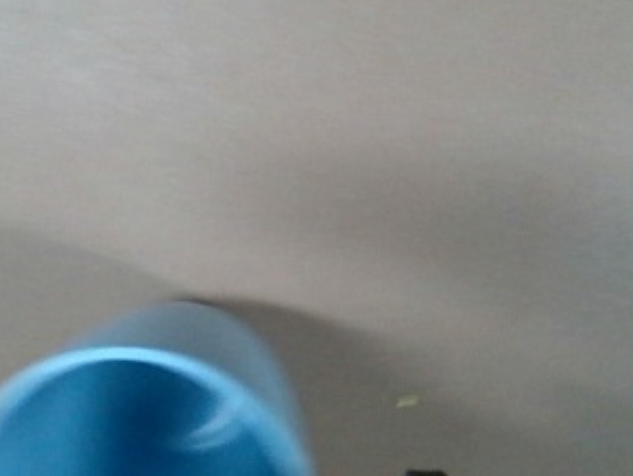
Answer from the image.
Say the depth of the point at (507, 97). No need to be exact. Reply in plain English.
=> That's 27 centimetres.
What depth does the camera see the point at (230, 411) at? No need to be exact. Reply in plain English.
=> It's 28 centimetres away.
i need the depth for the point at (376, 14)
No need to be exact. Reply in plain English.
=> Approximately 27 centimetres.
distance camera the point at (258, 453)
No need to be exact. Reply in plain English.
=> It's 27 centimetres away.
Quick one: depth of the point at (367, 311)? No need to be exact. Reply in plain English.
=> 28 centimetres, roughly.
Would you say the point at (195, 25) lies more than 16 centimetres from where the camera is?
=> yes
Has the point at (14, 123) got more than 17 centimetres of space between it and the camera?
=> yes
How far are the point at (258, 453) and the point at (507, 97) from each other? No need to be exact. Reply in plain English.
=> ~14 centimetres
